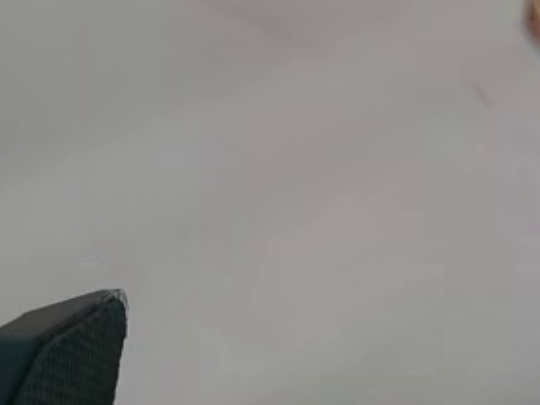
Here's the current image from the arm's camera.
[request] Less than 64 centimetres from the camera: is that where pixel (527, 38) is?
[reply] Yep.
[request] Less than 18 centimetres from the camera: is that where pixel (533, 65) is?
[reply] Nope.
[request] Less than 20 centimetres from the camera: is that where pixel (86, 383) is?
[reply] Yep.
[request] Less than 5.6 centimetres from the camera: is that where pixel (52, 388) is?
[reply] Nope.
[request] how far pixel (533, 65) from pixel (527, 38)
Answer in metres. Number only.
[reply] 0.021
